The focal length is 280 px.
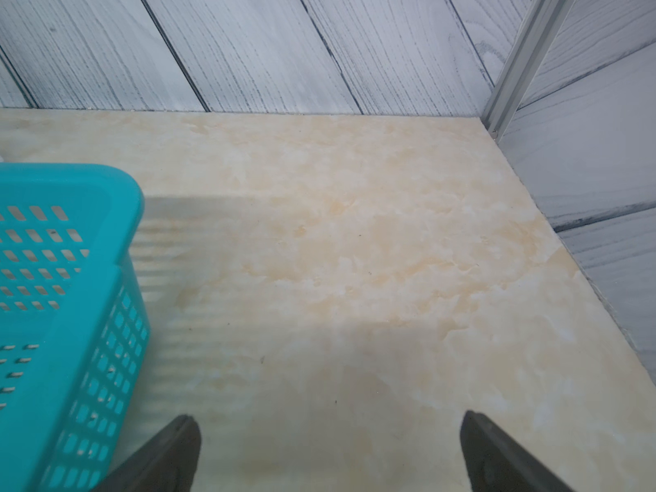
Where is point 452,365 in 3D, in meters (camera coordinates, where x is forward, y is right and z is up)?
(0.194, 0.090, -0.081)

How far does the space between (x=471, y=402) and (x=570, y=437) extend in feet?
0.21

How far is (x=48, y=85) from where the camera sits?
38.2 centimetres

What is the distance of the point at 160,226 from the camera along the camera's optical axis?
25.7 centimetres

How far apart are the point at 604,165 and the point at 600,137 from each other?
0.03 meters

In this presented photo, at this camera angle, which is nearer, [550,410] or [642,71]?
[550,410]

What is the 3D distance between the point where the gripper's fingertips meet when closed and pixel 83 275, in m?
0.11

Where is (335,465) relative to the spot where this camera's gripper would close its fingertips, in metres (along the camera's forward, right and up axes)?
(0.064, 0.003, -0.065)

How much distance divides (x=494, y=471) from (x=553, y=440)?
15.2 cm

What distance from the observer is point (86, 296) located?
0.10m

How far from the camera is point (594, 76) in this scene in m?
0.31

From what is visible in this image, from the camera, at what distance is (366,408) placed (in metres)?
0.17

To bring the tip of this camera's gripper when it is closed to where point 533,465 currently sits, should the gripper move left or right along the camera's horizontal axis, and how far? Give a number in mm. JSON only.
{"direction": "right", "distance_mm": 49}

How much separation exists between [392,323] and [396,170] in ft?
0.60

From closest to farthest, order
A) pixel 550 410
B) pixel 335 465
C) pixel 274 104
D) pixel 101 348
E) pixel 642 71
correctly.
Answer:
pixel 101 348, pixel 335 465, pixel 550 410, pixel 642 71, pixel 274 104

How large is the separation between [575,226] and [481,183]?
11.4 centimetres

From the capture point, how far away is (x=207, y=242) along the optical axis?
0.25 meters

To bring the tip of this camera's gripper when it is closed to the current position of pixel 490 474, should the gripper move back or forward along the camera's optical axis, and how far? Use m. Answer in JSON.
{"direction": "back", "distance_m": 0.020}

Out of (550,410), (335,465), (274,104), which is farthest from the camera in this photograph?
(274,104)

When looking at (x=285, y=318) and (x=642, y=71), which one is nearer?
(x=285, y=318)

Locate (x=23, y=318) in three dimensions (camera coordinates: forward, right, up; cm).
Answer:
(18.7, -20.6, -4.6)

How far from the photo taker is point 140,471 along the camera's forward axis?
0.213ft

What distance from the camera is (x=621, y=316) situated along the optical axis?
0.882 feet

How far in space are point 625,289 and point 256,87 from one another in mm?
475

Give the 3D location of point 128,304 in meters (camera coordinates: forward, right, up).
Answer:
(0.153, -0.110, -0.030)

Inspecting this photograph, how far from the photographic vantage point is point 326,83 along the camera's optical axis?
1.257 ft

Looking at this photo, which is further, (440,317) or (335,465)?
(440,317)
